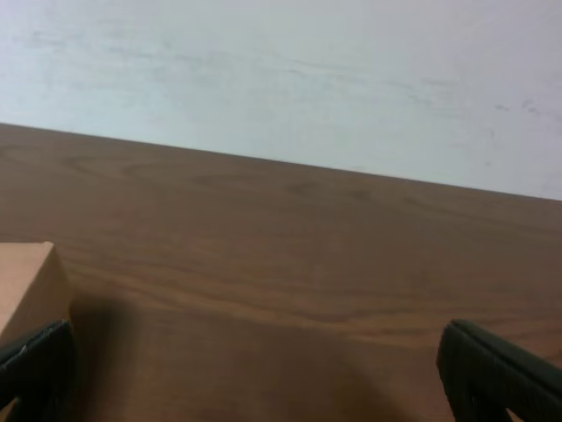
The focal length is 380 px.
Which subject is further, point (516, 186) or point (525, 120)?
point (516, 186)

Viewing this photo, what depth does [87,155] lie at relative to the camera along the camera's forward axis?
54.4 centimetres

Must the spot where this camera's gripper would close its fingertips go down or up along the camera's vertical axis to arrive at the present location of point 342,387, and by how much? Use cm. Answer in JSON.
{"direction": "down", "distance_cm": 9.5}

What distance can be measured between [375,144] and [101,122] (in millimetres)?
436

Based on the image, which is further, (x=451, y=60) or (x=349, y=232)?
(x=451, y=60)

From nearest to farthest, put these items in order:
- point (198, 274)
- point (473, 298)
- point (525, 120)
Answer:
point (198, 274) → point (473, 298) → point (525, 120)

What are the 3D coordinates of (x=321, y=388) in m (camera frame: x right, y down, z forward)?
(0.029, 0.129, 0.278)

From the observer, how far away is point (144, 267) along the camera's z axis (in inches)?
14.11

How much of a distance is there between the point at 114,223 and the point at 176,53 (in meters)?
0.269

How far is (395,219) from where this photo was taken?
50.8cm

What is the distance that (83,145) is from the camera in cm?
57.1

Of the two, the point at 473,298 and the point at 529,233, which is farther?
the point at 529,233

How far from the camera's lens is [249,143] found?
0.597m

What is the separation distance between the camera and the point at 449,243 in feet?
1.556

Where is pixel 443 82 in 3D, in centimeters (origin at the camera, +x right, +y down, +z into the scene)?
(22.9, -18.2, 55.2)

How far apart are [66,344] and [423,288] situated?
364mm

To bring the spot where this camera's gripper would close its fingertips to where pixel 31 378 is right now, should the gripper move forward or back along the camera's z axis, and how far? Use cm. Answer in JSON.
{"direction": "back", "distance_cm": 1.9}

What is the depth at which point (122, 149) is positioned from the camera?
0.576m

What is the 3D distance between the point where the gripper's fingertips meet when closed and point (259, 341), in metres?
0.222

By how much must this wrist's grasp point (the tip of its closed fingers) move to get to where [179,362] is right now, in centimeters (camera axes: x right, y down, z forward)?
(-6.9, 7.8, 18.2)

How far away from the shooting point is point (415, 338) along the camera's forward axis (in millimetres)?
334

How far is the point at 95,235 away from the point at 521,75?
0.593 metres

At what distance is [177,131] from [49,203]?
22.7cm

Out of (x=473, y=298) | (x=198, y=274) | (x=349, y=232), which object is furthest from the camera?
(x=349, y=232)

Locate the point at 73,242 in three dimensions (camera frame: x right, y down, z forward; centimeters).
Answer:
(-21.3, 3.2, 37.5)

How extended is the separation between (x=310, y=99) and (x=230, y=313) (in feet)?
1.177

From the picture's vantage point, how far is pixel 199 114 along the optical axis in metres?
0.574
